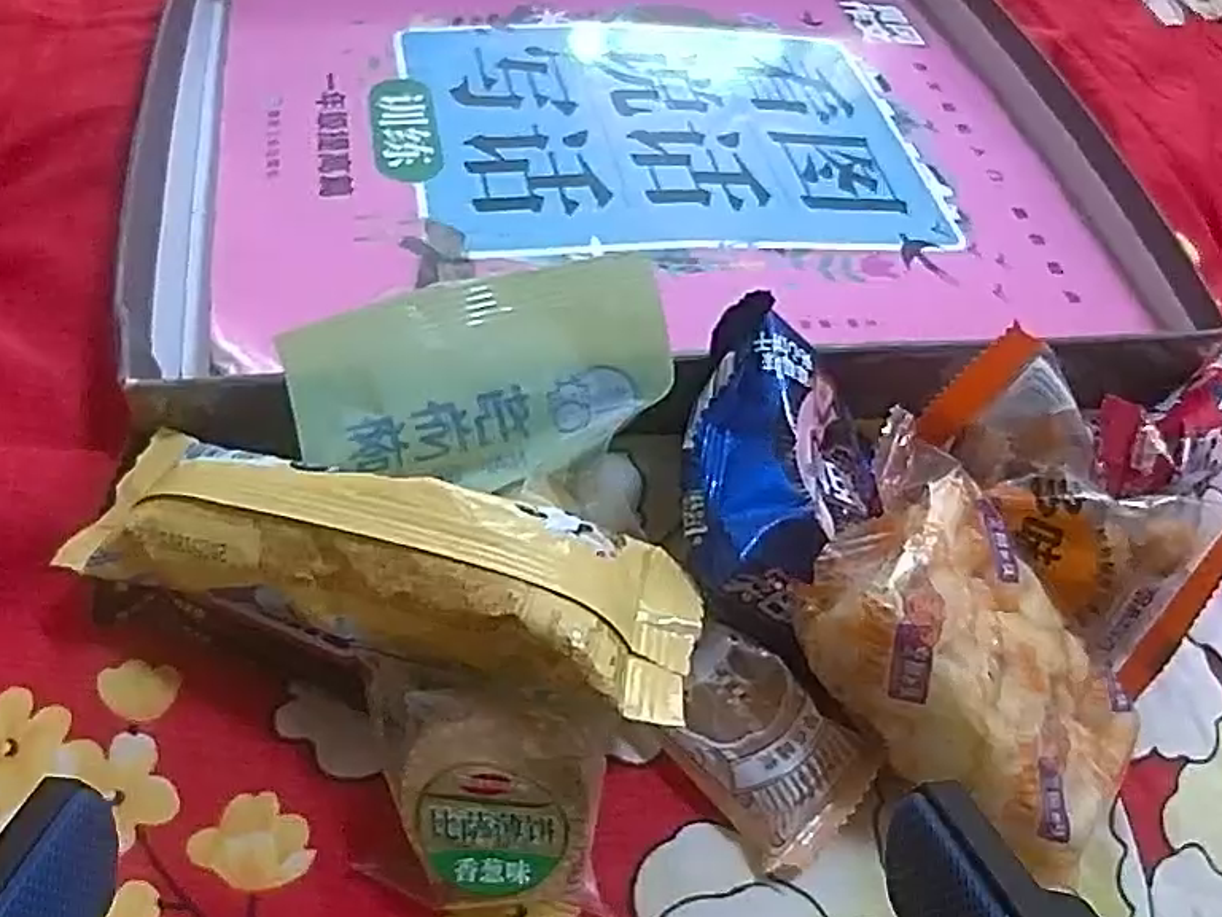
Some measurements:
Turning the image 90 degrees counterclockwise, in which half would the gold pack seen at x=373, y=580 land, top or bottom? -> Bottom
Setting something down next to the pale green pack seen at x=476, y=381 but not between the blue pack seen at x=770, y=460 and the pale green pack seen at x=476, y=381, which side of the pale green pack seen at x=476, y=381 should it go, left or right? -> Left
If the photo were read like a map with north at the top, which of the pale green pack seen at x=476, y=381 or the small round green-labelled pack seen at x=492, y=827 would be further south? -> The small round green-labelled pack
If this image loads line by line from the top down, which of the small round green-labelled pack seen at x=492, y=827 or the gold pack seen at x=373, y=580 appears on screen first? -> The gold pack
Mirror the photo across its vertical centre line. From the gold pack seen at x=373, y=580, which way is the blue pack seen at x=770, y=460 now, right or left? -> Left
